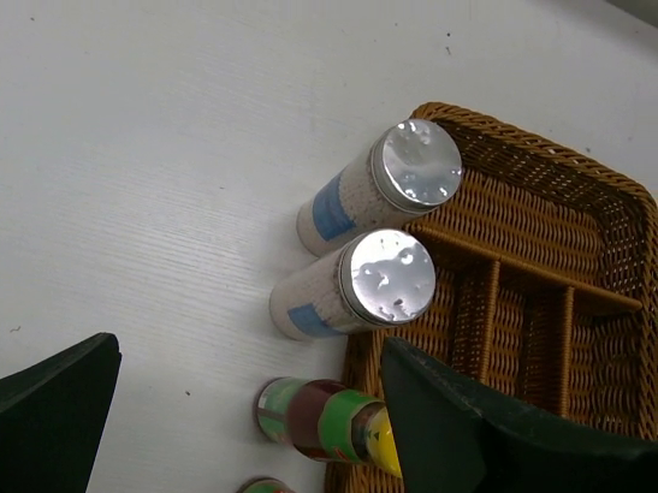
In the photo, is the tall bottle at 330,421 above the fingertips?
No.
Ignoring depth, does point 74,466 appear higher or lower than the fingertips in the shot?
Lower.
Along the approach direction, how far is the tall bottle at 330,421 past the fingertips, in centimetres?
2.9
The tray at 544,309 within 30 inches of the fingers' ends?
Yes.
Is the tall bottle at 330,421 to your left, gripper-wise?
No.
